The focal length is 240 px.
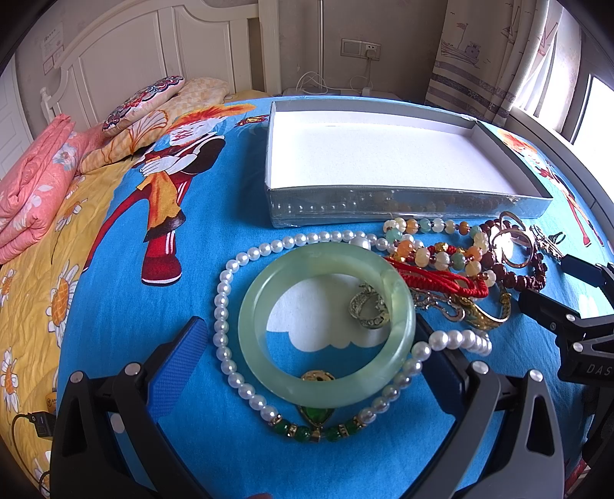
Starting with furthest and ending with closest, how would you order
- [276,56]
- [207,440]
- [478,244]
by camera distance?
[276,56], [478,244], [207,440]

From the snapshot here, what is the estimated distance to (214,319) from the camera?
0.116m

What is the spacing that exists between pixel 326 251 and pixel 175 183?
0.163 meters

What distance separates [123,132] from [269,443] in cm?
92.2

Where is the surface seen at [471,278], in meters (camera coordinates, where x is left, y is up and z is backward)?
(-0.093, -0.014, -0.109)

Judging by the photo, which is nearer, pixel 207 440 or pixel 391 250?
pixel 207 440

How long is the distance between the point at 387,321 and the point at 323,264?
4.3cm

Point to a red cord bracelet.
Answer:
(438, 278)

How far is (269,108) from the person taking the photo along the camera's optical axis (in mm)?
294

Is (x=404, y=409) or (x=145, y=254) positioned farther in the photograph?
(x=145, y=254)

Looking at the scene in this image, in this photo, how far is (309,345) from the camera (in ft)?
0.358

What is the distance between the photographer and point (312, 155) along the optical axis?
20.2 cm

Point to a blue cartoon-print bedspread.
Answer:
(215, 215)

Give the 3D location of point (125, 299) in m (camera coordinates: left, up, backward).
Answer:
(0.119, -0.031, -0.121)

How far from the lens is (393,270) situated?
101 millimetres

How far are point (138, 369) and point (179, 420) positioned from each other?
4.6 centimetres

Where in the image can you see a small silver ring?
(370, 307)

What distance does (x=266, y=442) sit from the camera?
0.080 meters

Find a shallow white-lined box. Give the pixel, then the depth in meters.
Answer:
(384, 161), 0.199 meters

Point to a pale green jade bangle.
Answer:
(326, 323)

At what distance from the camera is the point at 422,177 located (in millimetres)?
186

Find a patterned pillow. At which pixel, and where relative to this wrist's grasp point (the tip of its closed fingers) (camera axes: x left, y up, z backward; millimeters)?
(146,100), offset (535, 546, -403)

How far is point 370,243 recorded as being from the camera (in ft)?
0.450
